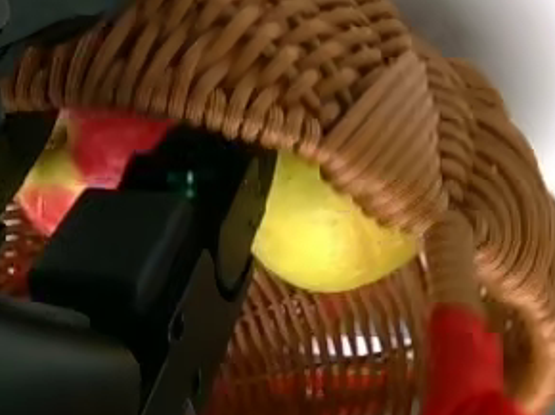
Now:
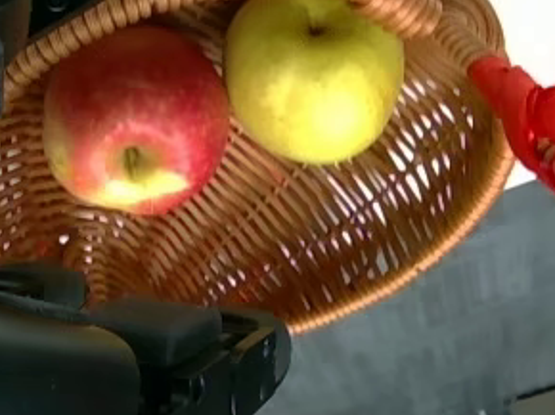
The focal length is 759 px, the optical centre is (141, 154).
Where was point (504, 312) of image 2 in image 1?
out of view
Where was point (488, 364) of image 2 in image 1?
out of view
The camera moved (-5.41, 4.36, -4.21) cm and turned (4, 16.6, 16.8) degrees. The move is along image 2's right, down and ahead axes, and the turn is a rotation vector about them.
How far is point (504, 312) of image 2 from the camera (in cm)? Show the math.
Same point in image 1: out of view, so can't triangulate
Depth ≈ 196.2 cm
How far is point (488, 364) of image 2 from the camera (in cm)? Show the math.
Same point in image 1: out of view, so can't triangulate
Depth ≈ 221.8 cm
